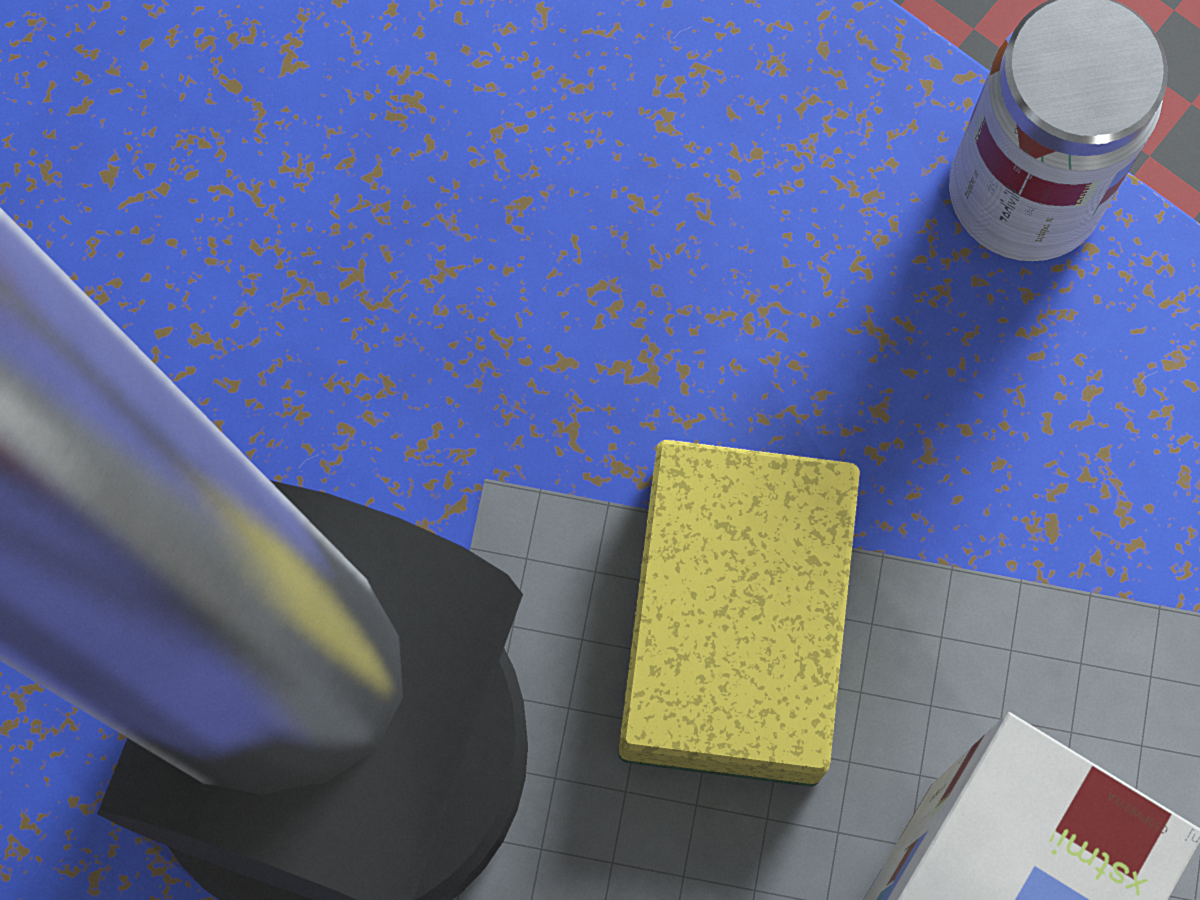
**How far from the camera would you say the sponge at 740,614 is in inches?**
~34.3 inches

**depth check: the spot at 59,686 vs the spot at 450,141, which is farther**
the spot at 450,141

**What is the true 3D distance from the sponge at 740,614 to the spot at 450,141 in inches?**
~8.9 inches

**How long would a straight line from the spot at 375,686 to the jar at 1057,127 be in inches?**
~12.0 inches

